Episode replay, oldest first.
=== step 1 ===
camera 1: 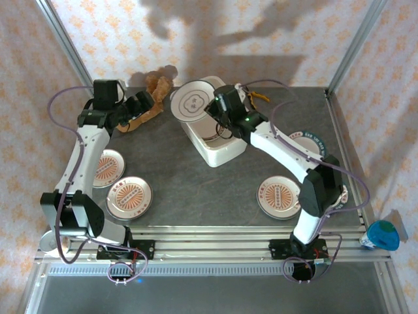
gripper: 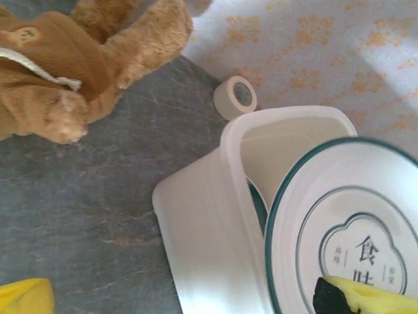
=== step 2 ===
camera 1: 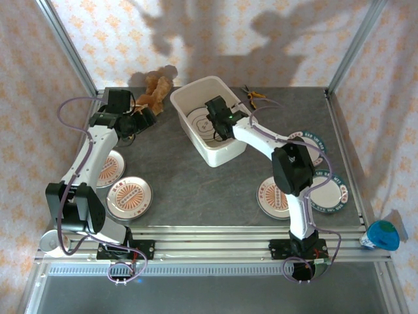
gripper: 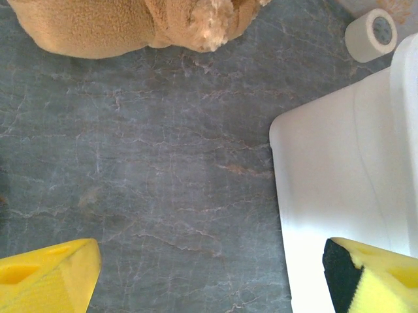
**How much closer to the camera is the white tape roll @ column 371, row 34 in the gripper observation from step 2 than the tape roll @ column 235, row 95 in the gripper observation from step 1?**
117 millimetres

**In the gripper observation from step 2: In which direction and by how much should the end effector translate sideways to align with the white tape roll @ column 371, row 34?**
230 millimetres right

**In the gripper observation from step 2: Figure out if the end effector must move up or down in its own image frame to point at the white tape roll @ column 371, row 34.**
Up

